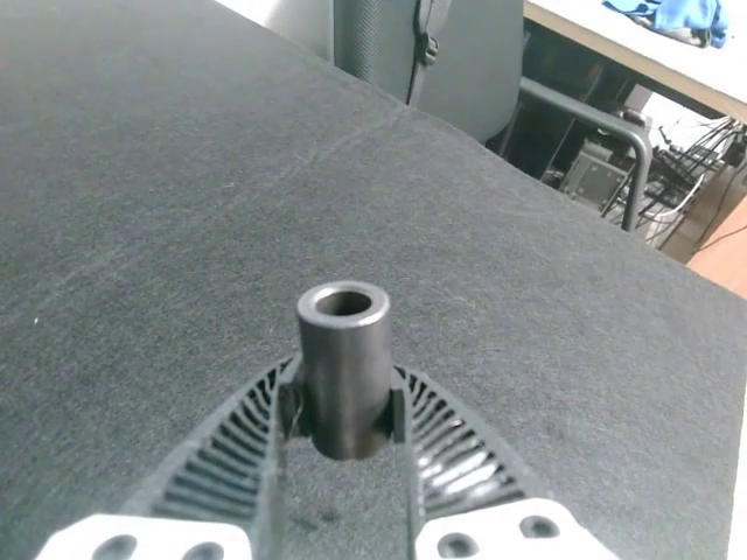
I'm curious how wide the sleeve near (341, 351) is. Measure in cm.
1.9
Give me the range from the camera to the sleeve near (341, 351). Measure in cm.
10.4
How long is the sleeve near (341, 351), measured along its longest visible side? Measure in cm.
4.0
